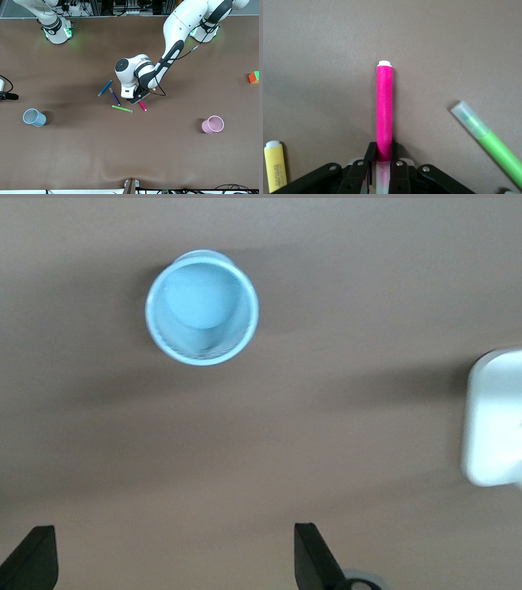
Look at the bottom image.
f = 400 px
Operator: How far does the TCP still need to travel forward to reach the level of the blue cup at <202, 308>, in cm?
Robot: 26 cm
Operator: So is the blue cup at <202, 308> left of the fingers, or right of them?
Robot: right
